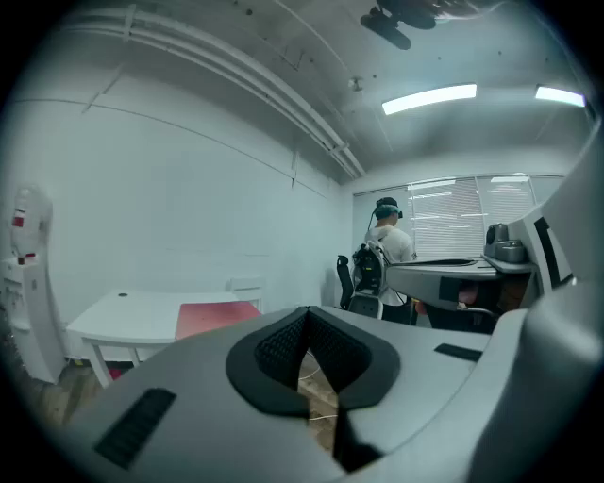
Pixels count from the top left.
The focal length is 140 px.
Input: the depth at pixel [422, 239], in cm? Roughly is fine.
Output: Around 173 cm.
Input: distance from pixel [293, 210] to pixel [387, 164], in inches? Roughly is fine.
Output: Around 76 in.
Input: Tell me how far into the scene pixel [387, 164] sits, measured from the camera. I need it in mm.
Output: Around 2163 mm.
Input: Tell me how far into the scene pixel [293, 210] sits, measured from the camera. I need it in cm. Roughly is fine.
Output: Around 180 cm.
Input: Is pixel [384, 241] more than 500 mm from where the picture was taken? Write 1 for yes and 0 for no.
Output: 1
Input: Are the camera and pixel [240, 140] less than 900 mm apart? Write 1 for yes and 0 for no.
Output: 0
